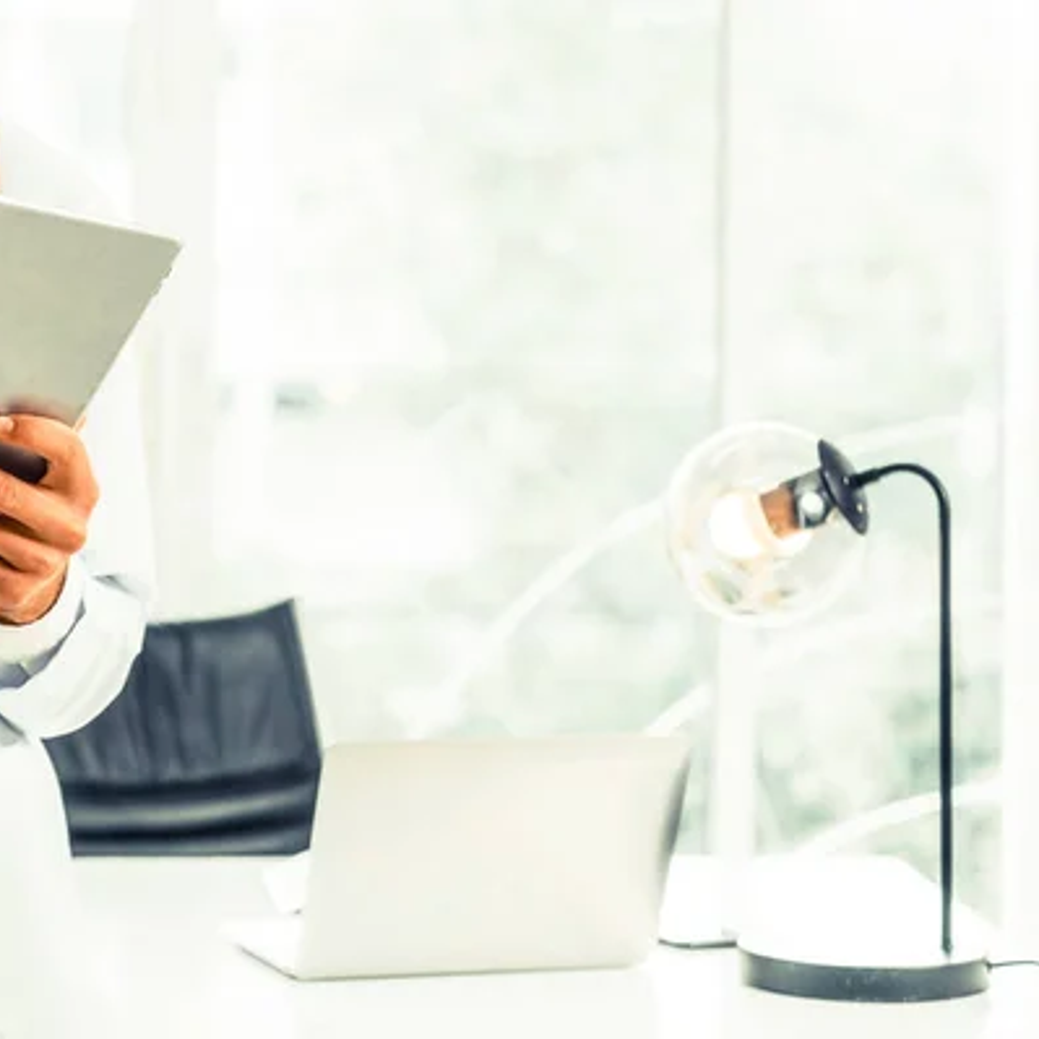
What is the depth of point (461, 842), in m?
3.334
